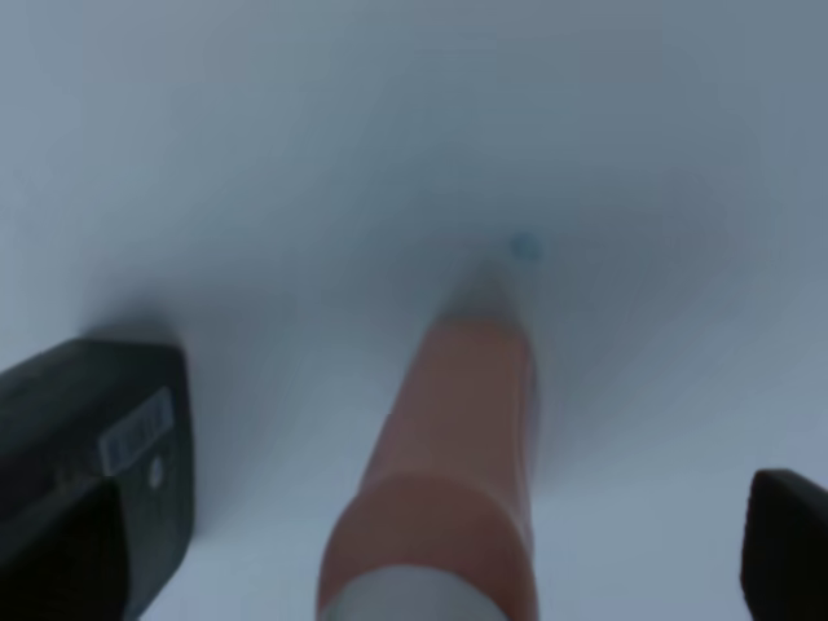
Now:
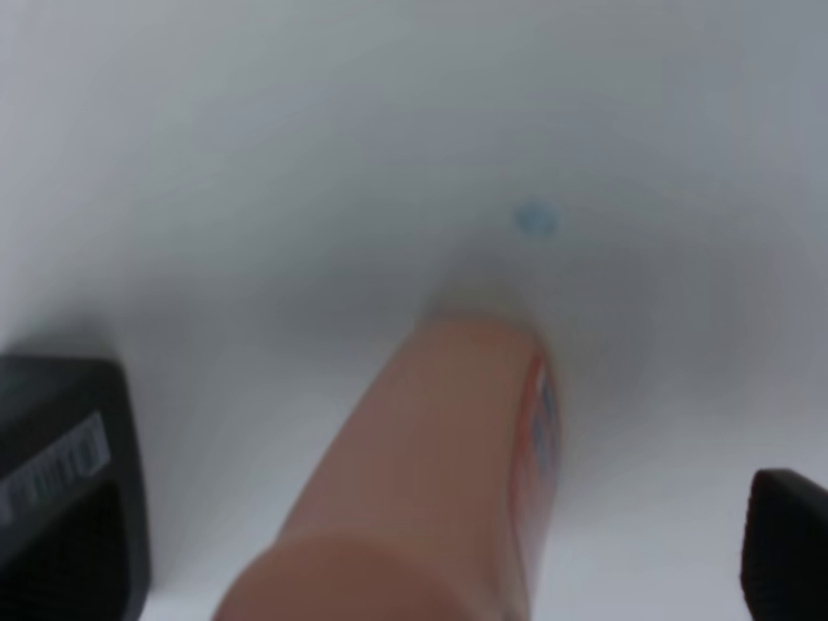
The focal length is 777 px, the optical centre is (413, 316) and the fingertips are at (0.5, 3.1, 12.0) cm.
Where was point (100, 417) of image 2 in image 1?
[168, 391]
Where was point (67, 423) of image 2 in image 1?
[146, 394]
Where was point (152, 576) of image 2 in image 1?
[195, 525]
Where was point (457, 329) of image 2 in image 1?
[463, 328]
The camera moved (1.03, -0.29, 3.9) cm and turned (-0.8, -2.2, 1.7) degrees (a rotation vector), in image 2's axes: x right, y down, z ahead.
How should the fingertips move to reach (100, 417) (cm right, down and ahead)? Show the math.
Match in image 1: (168, 391)
Lens distortion: small
Without the rotation = (168, 391) rotated by (0.8, 2.2, -1.7) degrees = (203, 386)
Shift in x = 203 - 100 = 103 px
Pixels from centre = 203 - 413 = -210 px
Depth = (focal length * move right - pixels from centre * move ahead) / shift = (777 * 1.03 - (-210) * 3.9) / 103 = (800.31 - (-819)) / 103 = 1619.31 / 103 = 15.7 cm
Right of the camera = (x - centre x) * depth / focal length = (100 - 413) * 15.7 / 777 = -6.3 cm
Down from the camera = (y - centre y) * depth / focal length = (417 - 316) * 15.7 / 777 = 2.0 cm
From the fingertips = (right, down, depth) - fingertips = (-6.3, 2.0, 15.7) - (0.5, 3.1, 12.0) = (-6.8, -1.1, 3.7) cm
Would the fingertips close on that exact spot? no
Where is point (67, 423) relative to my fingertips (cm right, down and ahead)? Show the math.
Match in image 1: (146, 394)
Lens distortion: small
Without the rotation = (146, 394) rotated by (0.8, 2.2, -1.7) degrees = (181, 390)
Shift in x = 181 - 67 = 114 px
Pixels from centre = 181 - 413 = -232 px
Depth = (focal length * move right - pixels from centre * move ahead) / shift = (777 * 1.03 - (-232) * 3.9) / 114 = (800.31 - (-904.8)) / 114 = 1705.11 / 114 = 15.0 cm
Right of the camera = (x - centre x) * depth / focal length = (67 - 413) * 15.0 / 777 = -6.7 cm
Down from the camera = (y - centre y) * depth / focal length = (423 - 316) * 15.0 / 777 = 2.1 cm
From the fingertips = (right, down, depth) - fingertips = (-6.7, 2.1, 15.0) - (0.5, 3.1, 12.0) = (-7.2, -1.0, 3.0) cm
Would the fingertips close on that exact spot? no
